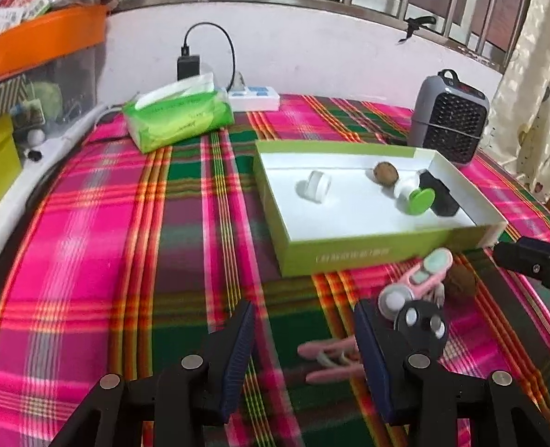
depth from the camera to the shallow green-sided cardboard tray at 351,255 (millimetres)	195
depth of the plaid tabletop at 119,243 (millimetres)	209
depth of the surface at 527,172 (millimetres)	635
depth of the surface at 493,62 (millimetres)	545
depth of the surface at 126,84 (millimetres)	503
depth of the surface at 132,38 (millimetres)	442
